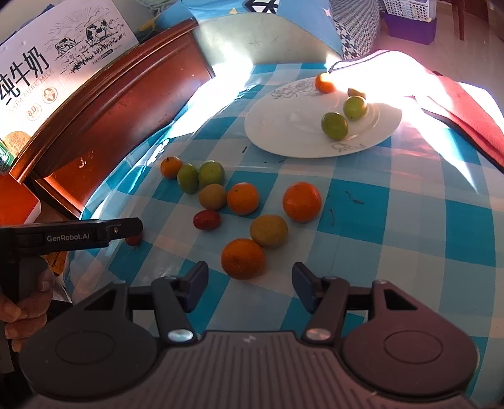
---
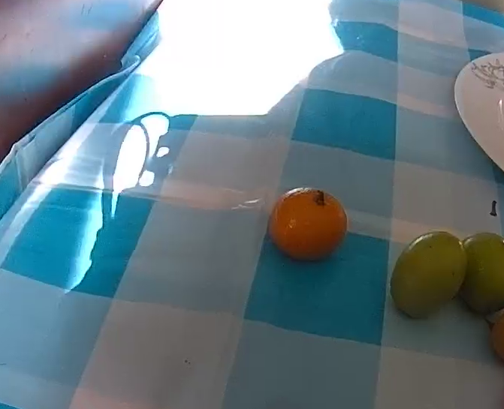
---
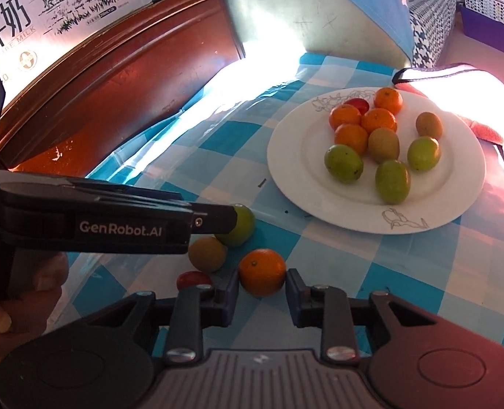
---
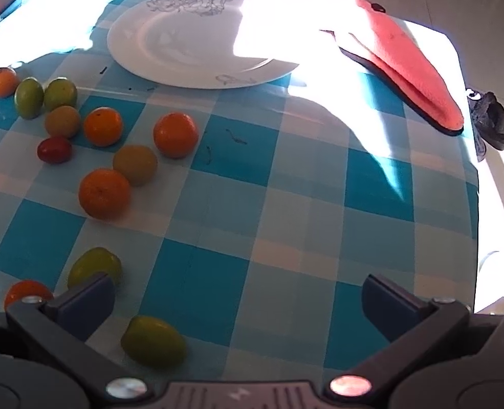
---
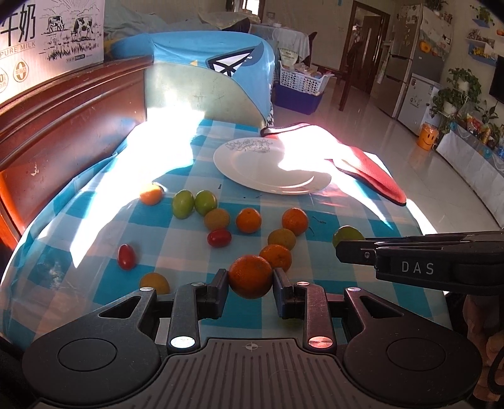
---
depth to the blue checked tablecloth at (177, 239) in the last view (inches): 10
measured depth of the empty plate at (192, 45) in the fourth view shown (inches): 14
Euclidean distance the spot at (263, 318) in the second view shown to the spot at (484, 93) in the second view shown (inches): 8
